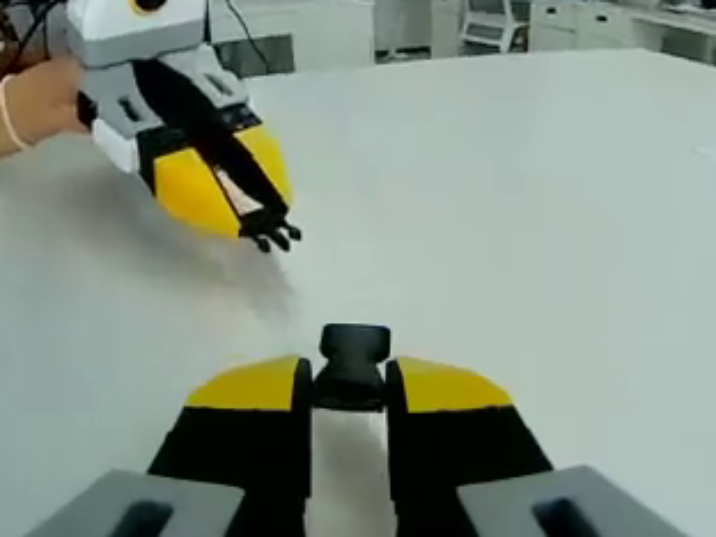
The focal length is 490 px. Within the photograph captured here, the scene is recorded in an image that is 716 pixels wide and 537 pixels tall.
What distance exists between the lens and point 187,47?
25.2cm

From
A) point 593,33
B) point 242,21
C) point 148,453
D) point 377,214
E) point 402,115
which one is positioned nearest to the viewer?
point 148,453

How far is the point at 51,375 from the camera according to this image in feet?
0.55

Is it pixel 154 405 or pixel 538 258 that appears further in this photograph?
pixel 538 258

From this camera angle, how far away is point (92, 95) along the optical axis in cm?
21.4

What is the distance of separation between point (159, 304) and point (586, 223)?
23.7cm

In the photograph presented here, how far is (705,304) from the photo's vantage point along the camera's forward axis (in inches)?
7.74

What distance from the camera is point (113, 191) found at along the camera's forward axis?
306 mm

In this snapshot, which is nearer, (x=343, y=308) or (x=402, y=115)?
(x=343, y=308)

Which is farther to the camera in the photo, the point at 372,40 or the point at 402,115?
the point at 372,40

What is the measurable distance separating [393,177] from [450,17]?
3.67 m

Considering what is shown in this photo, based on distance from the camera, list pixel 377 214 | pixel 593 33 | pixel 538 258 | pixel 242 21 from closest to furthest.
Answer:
pixel 538 258 → pixel 377 214 → pixel 242 21 → pixel 593 33

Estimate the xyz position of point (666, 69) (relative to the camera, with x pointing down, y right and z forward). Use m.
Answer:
(-0.305, 0.535, 0.651)

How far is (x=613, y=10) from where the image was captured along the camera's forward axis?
6.962 feet

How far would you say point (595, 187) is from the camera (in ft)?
0.99

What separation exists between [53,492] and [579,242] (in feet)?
0.89

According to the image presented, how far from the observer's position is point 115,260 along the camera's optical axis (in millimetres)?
239

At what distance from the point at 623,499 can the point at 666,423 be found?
0.11 m

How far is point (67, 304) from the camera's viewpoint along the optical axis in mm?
205

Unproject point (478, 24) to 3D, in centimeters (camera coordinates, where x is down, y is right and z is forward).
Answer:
(-163.7, 84.4, 291.6)

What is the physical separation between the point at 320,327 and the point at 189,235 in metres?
0.11

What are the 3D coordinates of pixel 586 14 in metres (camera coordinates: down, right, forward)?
(-1.387, 1.347, 2.272)

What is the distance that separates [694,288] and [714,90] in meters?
0.56
